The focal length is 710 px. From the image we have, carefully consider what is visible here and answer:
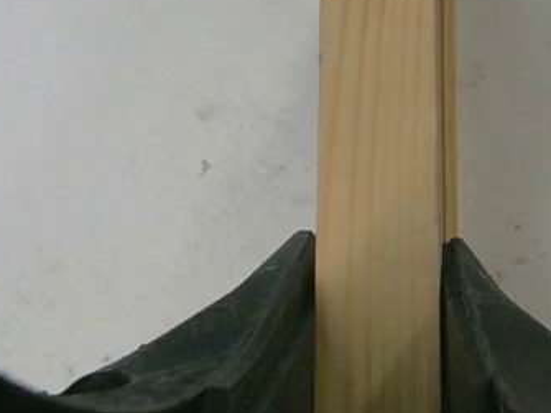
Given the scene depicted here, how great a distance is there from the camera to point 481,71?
44.5 cm

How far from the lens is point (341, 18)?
13.2 cm

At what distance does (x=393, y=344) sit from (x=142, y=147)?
413 mm

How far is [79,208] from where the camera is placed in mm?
524

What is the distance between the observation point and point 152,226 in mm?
504

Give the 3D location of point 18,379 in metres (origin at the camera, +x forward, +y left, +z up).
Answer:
(0.521, 0.168, -0.115)

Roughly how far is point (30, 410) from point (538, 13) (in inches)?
17.95

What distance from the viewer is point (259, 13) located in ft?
1.630

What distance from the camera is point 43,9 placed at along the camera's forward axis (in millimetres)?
556

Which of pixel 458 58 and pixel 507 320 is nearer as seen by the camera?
pixel 507 320

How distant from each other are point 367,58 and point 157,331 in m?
0.391

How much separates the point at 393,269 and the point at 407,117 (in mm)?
27

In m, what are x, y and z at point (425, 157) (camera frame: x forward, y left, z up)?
(0.125, -0.027, 0.009)

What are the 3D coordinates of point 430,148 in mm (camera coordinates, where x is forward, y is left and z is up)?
(125, -28, 10)

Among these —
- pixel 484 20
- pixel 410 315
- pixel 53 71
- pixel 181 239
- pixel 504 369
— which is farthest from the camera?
pixel 53 71

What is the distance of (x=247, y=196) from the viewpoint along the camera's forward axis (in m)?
0.485

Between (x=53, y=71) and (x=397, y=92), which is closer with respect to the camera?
(x=397, y=92)

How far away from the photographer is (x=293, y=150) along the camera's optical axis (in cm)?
47.9

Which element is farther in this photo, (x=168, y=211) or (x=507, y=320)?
(x=168, y=211)

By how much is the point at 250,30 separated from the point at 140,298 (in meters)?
0.195

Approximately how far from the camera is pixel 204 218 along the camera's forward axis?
0.493m

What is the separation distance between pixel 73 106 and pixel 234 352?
18.77 inches

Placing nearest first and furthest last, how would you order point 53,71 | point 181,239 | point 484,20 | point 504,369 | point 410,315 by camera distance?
point 504,369, point 410,315, point 484,20, point 181,239, point 53,71
